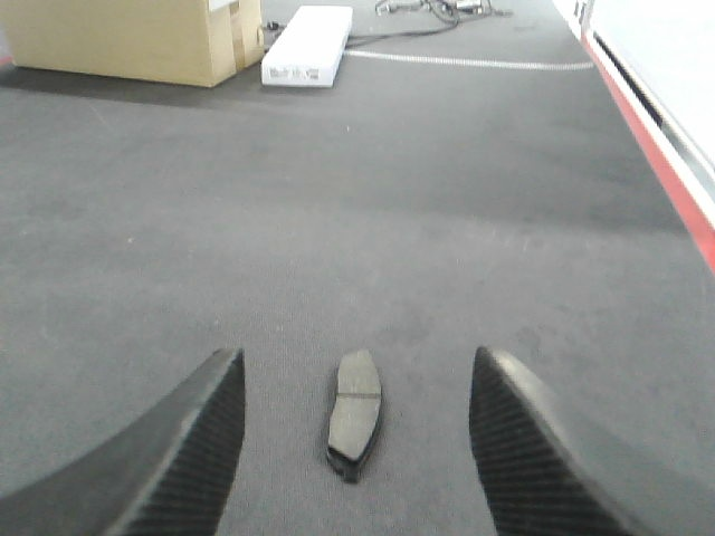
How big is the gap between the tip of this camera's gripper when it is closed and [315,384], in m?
0.321

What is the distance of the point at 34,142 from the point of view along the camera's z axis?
83.1cm

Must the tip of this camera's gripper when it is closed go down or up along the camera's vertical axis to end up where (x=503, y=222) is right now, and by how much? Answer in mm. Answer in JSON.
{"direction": "up", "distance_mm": 62}

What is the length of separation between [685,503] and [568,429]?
20 mm

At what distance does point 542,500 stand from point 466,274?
48.6cm

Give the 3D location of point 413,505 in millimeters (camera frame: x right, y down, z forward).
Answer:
(35, 161, 350)

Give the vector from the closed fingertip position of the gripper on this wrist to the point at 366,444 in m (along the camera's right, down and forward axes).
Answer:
(0.006, 0.103, 0.255)

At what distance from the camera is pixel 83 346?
0.463 m

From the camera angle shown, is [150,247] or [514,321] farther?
[150,247]

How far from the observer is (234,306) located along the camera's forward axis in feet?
1.674

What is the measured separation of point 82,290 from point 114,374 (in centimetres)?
12.8

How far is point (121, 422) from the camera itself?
398 millimetres

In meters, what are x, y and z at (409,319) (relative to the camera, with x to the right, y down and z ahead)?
(0.047, 0.064, 0.500)

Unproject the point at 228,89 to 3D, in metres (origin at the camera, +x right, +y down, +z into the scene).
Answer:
(-0.249, -0.309, 1.068)

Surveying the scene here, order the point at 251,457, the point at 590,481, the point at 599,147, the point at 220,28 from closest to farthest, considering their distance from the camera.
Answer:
1. the point at 590,481
2. the point at 251,457
3. the point at 599,147
4. the point at 220,28

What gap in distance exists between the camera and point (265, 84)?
43.26 inches

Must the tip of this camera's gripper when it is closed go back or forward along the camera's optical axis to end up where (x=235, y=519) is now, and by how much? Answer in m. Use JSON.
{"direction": "forward", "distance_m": 0.219}

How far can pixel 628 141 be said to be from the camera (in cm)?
87.5

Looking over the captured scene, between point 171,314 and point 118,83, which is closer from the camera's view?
point 171,314

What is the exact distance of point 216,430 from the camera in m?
0.096

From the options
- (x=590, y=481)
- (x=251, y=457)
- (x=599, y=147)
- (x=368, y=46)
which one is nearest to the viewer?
(x=590, y=481)

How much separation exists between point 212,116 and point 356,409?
683 millimetres

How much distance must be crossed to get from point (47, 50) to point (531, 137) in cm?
95.4

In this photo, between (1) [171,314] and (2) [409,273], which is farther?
(2) [409,273]

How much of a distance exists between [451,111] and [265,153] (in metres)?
0.366

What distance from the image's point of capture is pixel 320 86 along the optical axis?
1092mm

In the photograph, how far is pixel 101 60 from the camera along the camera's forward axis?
109.7 cm
